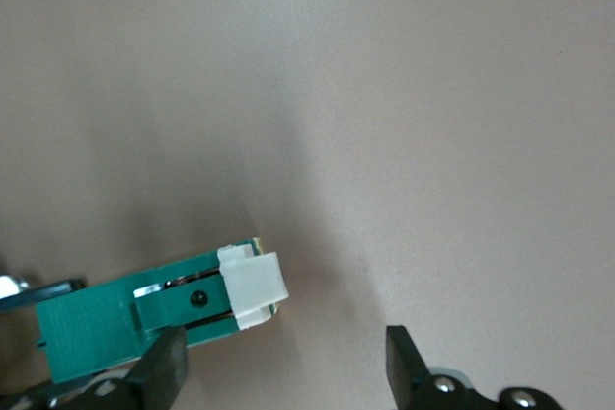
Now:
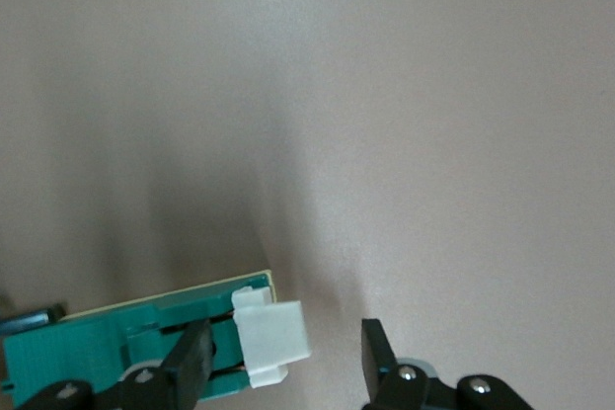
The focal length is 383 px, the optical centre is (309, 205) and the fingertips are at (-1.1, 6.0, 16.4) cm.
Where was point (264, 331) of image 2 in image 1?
[246, 279]
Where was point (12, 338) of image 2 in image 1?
[42, 304]
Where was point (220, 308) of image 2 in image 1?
[209, 263]
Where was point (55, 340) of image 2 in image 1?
[77, 304]
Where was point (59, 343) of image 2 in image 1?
[80, 306]
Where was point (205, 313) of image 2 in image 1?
[196, 268]
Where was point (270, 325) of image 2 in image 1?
[251, 274]
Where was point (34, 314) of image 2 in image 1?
[58, 284]
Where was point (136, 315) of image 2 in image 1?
[142, 278]
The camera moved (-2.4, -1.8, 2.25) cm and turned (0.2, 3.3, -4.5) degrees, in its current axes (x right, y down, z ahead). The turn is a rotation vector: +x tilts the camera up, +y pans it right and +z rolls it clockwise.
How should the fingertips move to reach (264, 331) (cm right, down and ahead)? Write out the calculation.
Same point in image 1: (246, 279)
Lens distortion: small
With the camera's turn undone = (246, 279) rotated by (-0.2, -3.3, 4.5) degrees = (217, 275)
Disparity in y = 275 - 331 = -56 px
Pixels from centre = 275 - 205 = 70 px
Depth = (focal length * move down - pixels from centre * move ahead) / disparity = (383 * (-1.8) - 70 * 2.25) / (-56) = (-689.4 - 157.5) / (-56) = -846.9 / (-56) = 15.1 cm
Right of the camera = (x - centre x) * depth / focal length = (264 - 309) * 15.1 / 383 = -1.8 cm
Down from the camera = (y - centre y) * depth / focal length = (331 - 205) * 15.1 / 383 = 5.0 cm
Offset = (right, down, depth) - fingertips = (-1.8, 5.0, 15.1) - (-1.1, 6.0, 16.4) = (-0.7, -1.0, -1.3) cm
Is that point where the fingertips would close? maybe
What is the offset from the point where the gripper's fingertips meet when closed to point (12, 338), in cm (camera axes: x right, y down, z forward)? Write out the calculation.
Same point in image 1: (42, 304)
Lens distortion: small
With the camera's turn undone = (42, 304) rotated by (-0.2, -3.3, 4.5) degrees = (0, 287)
Disparity in y = 287 - 338 = -51 px
Pixels from centre = 287 - 205 = 82 px
Depth = (focal length * move down - pixels from centre * move ahead) / disparity = (383 * (-1.8) - 82 * 2.25) / (-51) = (-689.4 - 184.5) / (-51) = -873.9 / (-51) = 17.1 cm
Right of the camera ~ -13.4 cm
Down from the camera ~ 6.0 cm
Offset = (right, down, depth) - fingertips = (-13.4, 6.0, 17.1) - (-1.1, 6.0, 16.4) = (-12.3, 0.0, 0.7) cm
Is that point where the fingertips would close? no
